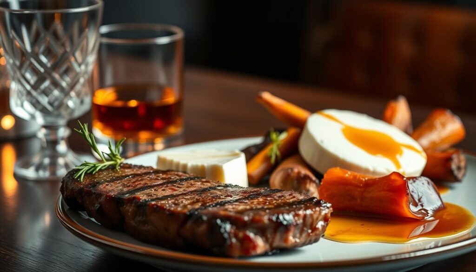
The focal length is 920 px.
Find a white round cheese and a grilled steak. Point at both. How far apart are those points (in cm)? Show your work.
White round cheese: pixel (359, 144), depth ≈ 64.0 cm
Grilled steak: pixel (198, 211), depth ≈ 48.8 cm
Difference across the image ≈ 11.1 cm
Depth difference = 64.0 - 48.8 = 15.2 cm
Straight-line distance = √(difference across the image² + depth difference²) = √(11.1² + 15.2²) = 18.8 cm
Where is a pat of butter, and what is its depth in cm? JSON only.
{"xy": [208, 164], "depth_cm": 59.6}
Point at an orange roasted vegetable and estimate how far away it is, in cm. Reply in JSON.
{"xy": [380, 194], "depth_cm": 56.6}
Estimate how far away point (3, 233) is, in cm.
58.6
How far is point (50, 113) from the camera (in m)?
0.680
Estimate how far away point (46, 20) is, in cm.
65.6
